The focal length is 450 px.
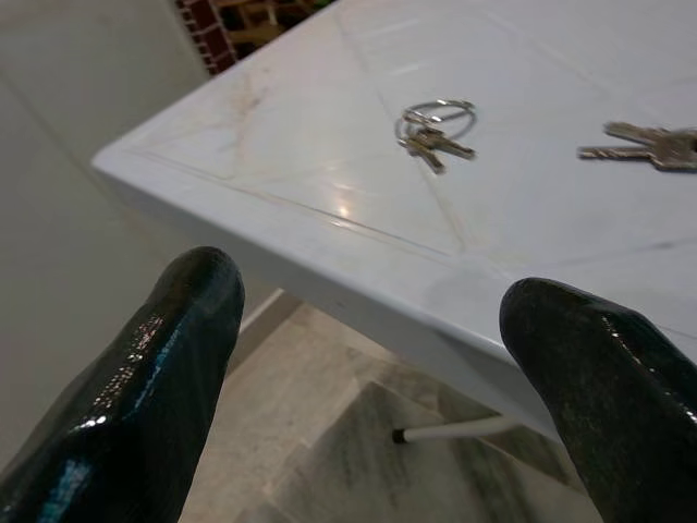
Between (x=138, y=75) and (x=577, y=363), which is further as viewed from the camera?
(x=138, y=75)

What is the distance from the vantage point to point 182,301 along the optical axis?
7.5 centimetres

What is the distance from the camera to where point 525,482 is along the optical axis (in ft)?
2.582

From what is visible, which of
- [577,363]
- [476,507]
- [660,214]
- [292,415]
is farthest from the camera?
[292,415]

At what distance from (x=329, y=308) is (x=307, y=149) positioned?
0.399ft

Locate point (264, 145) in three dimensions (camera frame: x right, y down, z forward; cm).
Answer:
(-6.3, -8.5, 31.8)

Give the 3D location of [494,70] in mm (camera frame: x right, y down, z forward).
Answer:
(96, -130, 296)

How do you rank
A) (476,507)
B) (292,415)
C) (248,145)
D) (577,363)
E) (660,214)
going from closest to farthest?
(577,363) < (660,214) < (248,145) < (476,507) < (292,415)

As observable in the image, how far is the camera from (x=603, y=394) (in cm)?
7.1

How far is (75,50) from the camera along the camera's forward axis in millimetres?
778

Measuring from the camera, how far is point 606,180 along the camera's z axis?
19.0cm

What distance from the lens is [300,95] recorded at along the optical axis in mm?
370

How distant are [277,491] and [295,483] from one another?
4.0 centimetres

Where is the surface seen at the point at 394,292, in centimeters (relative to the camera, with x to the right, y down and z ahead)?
(1.8, 1.2, 18.0)

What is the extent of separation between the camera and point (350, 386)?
3.231ft

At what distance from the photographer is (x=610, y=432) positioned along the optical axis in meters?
0.070

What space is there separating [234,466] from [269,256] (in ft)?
2.761

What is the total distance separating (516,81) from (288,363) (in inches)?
35.57

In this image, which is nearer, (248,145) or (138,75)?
(248,145)

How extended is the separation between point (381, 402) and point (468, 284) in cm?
82.3

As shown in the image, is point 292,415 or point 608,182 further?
point 292,415

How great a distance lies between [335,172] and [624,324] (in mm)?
207

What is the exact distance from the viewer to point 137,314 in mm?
72
